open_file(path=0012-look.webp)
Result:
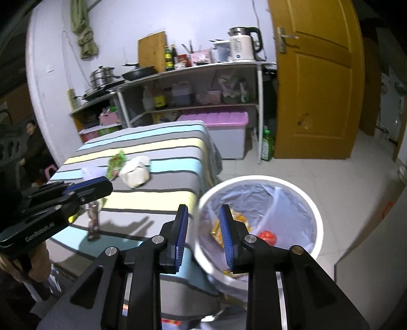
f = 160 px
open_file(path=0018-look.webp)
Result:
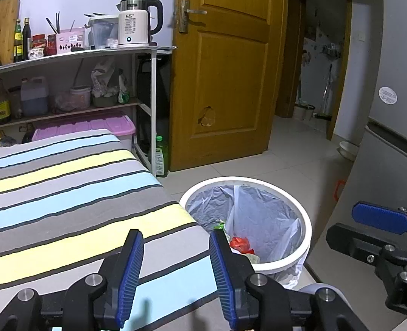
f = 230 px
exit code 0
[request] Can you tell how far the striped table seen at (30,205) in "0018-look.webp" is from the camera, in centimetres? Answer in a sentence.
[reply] The camera sees the striped table seen at (30,205) in "0018-look.webp" at a depth of 28.4 cm.
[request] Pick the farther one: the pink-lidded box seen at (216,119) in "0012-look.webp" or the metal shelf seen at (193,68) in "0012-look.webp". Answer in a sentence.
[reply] Seen from the camera, of the pink-lidded box seen at (216,119) in "0012-look.webp" and the metal shelf seen at (193,68) in "0012-look.webp" the further one is the pink-lidded box.
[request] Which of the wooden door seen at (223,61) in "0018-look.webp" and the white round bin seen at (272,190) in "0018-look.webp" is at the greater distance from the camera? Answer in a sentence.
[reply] Of the wooden door seen at (223,61) in "0018-look.webp" and the white round bin seen at (272,190) in "0018-look.webp", the one sitting further away is the wooden door.
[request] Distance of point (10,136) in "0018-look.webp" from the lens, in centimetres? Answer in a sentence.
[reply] Judging by eye, point (10,136) in "0018-look.webp" is 101.2 cm from the camera.
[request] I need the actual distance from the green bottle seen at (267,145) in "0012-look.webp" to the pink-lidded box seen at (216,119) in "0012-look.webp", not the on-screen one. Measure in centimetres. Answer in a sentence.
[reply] As the crow flies, the green bottle seen at (267,145) in "0012-look.webp" to the pink-lidded box seen at (216,119) in "0012-look.webp" is 41.5 cm.
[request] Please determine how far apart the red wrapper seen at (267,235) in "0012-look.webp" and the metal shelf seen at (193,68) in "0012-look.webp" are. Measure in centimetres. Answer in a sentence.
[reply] From the red wrapper seen at (267,235) in "0012-look.webp" to the metal shelf seen at (193,68) in "0012-look.webp" it is 93.2 cm.
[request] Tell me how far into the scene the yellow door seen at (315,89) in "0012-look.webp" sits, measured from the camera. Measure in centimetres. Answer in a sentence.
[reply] The photo places the yellow door seen at (315,89) in "0012-look.webp" at a depth of 75.1 cm.
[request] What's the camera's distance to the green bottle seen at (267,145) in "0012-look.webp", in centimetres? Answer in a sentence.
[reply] The distance from the camera to the green bottle seen at (267,145) in "0012-look.webp" is 106.6 cm.
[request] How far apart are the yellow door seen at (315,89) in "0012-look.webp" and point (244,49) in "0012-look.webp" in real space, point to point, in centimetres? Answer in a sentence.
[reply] In the real scene, the yellow door seen at (315,89) in "0012-look.webp" and point (244,49) in "0012-look.webp" are separated by 55.6 cm, point to point.
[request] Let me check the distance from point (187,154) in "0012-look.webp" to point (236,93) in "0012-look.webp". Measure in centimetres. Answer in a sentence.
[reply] Measured in 3D, the distance from point (187,154) in "0012-look.webp" to point (236,93) in "0012-look.webp" is 97.1 cm.
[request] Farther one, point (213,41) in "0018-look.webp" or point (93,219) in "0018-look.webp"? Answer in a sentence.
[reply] Of the pair point (213,41) in "0018-look.webp" and point (93,219) in "0018-look.webp", the one farther out is point (213,41) in "0018-look.webp".
